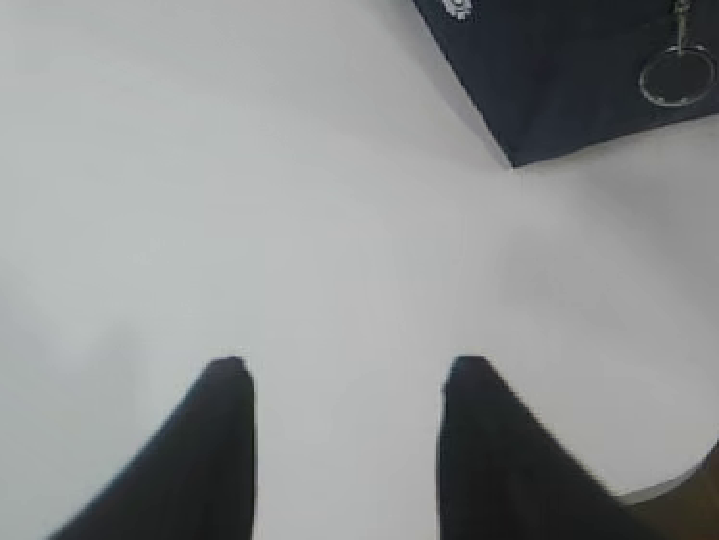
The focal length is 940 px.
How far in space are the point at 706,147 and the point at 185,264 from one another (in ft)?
0.80

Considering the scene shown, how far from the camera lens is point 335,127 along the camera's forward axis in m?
0.45

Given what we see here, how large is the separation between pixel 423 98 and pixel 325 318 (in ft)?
0.43

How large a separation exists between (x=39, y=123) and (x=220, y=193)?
0.340ft

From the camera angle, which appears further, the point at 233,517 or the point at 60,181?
the point at 60,181

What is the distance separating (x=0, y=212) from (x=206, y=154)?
0.10m

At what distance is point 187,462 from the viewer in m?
0.09

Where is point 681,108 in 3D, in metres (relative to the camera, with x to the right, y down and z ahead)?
(0.142, -0.072, 0.420)

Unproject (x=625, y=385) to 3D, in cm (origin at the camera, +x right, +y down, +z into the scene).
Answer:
(10.4, 4.4, 38.1)

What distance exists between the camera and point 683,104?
1.372 feet

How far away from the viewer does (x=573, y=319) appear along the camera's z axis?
396mm

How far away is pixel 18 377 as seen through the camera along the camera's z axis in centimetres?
38.5

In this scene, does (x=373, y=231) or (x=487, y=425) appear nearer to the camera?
(x=487, y=425)

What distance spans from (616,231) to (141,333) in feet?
0.69

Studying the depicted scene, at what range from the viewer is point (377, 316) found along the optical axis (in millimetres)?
399

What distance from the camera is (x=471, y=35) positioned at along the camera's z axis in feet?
1.39

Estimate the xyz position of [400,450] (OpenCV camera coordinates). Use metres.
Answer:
(0.015, 0.068, 0.369)

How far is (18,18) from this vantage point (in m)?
0.50

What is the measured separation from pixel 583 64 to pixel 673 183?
3.34 inches

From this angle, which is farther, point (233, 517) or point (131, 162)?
point (131, 162)

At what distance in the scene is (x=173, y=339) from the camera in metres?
0.40
